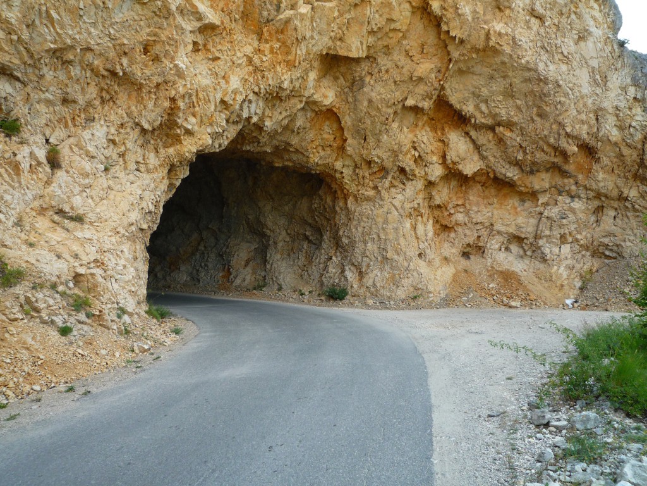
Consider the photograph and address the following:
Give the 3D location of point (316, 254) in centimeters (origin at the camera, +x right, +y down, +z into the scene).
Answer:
(-33, 55, 2030)

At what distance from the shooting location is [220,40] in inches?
466

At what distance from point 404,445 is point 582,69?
20.7 meters

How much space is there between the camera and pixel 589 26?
18422 mm

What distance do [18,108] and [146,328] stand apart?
4913 mm

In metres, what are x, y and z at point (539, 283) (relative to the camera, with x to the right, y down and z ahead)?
(10.37, 1.96, 19.59)

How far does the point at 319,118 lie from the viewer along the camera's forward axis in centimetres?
1702

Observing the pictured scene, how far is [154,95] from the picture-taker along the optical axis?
10.3 m

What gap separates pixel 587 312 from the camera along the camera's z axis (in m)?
15.8

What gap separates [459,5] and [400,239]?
9.49 meters

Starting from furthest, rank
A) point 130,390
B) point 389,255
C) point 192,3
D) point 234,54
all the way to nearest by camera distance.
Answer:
1. point 389,255
2. point 234,54
3. point 192,3
4. point 130,390

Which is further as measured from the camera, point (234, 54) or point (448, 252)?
point (448, 252)

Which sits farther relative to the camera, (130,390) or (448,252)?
(448,252)

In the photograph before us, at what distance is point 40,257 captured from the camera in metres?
7.07

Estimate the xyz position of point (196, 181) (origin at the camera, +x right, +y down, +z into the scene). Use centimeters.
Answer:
(-771, -375, 2483)

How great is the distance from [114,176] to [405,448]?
9.01 metres

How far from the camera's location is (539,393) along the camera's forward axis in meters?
5.02

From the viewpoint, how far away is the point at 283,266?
69.1 feet

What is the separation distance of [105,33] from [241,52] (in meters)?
4.37

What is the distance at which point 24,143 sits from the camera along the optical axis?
7699 millimetres

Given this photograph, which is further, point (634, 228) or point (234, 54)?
point (634, 228)

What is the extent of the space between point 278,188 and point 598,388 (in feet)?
61.7

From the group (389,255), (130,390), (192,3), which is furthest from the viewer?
(389,255)
